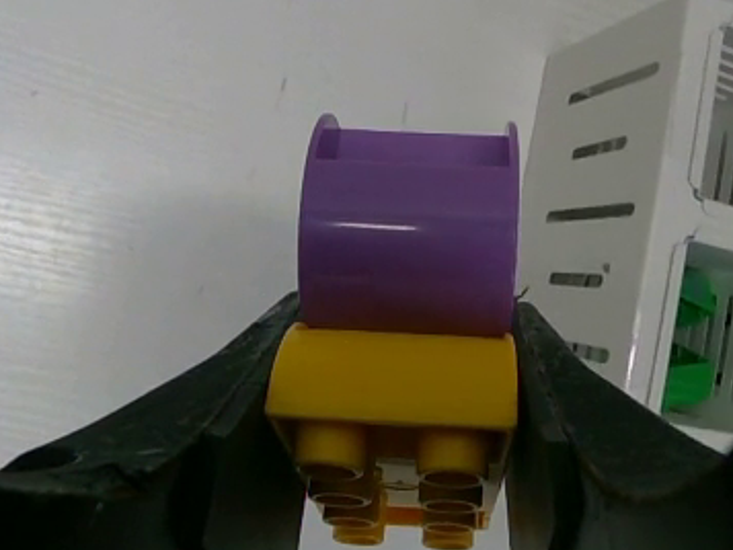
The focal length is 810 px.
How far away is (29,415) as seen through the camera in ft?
1.22

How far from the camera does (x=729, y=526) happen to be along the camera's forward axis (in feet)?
0.13

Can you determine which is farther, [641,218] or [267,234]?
[267,234]

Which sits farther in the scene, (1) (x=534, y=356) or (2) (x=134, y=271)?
(2) (x=134, y=271)

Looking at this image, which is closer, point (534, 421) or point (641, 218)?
point (534, 421)

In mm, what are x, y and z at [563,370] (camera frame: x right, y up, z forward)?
(26, -12, 103)

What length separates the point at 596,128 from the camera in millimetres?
367

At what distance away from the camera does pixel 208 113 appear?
388mm

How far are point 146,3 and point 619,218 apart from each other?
238 mm

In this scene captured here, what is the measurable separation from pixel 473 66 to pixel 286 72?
10.1 centimetres

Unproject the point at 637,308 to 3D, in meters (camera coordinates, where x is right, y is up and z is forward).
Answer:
(0.106, -0.013, 0.310)

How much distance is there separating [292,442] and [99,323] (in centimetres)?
28.5

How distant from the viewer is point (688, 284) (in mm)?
389

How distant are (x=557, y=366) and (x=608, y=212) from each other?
25.4 centimetres

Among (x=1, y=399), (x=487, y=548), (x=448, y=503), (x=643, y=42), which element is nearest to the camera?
(x=448, y=503)

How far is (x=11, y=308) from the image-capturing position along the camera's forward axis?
0.37 metres

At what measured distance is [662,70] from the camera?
0.32 meters

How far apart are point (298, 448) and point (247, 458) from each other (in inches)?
0.79

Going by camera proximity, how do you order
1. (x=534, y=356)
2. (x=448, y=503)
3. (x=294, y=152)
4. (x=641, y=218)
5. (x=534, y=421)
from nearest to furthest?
1. (x=534, y=421)
2. (x=534, y=356)
3. (x=448, y=503)
4. (x=641, y=218)
5. (x=294, y=152)

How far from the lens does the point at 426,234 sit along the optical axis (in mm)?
113

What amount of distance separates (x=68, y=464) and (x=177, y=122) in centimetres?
33.0

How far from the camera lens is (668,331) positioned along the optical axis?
0.31 m

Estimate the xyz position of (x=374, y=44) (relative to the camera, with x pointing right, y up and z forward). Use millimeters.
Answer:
(5, 119, 410)
